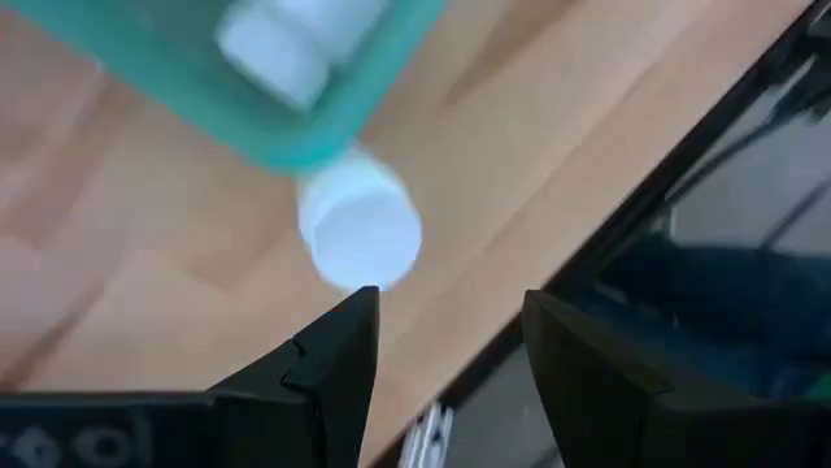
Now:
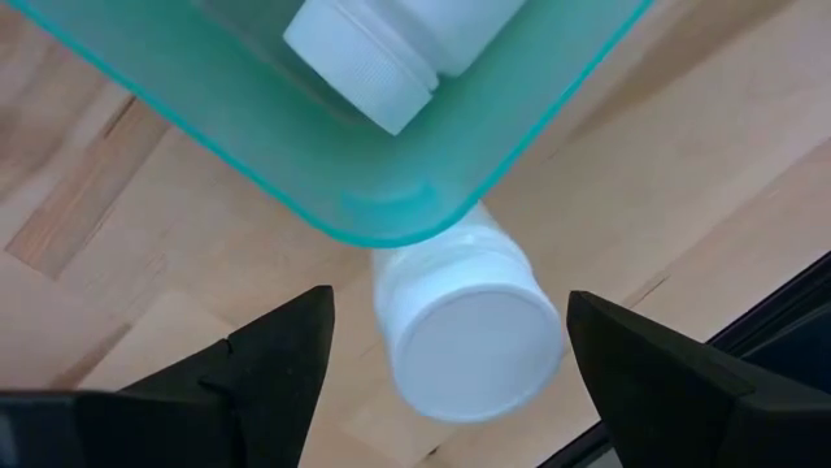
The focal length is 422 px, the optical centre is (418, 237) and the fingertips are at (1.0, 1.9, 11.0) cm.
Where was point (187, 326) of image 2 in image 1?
[156, 282]
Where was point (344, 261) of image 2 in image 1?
[279, 213]
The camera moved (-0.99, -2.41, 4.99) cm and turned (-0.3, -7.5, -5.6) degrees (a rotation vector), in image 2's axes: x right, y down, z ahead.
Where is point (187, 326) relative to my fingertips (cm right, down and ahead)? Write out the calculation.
Same point in image 1: (156, 282)
Lens distortion: small
With the camera's turn undone = (156, 282) rotated by (0.3, 7.5, 5.6) degrees = (224, 255)
Parallax in y = 255 - 326 = -71 px
Pixels from centre = 255 - 237 = 18 px
Depth = (focal length × move down - pixels from centre × move ahead) / parallax = (422 × (-2.41) - 18 × 4.99) / (-71) = (-1017.02 - 89.82) / (-71) = -1106.84 / (-71) = 15.6 cm
Right of the camera = (x - centre x) × depth / focal length = (187 - 418) × 15.6 / 422 = -8.5 cm
Down from the camera = (y - centre y) × depth / focal length = (326 - 237) × 15.6 / 422 = 3.3 cm
Offset = (right, down, depth) - fingertips = (-8.5, 3.3, 15.6) - (1.0, 1.9, 11.0) = (-9.5, 1.4, 4.6) cm
Between the fingers? no
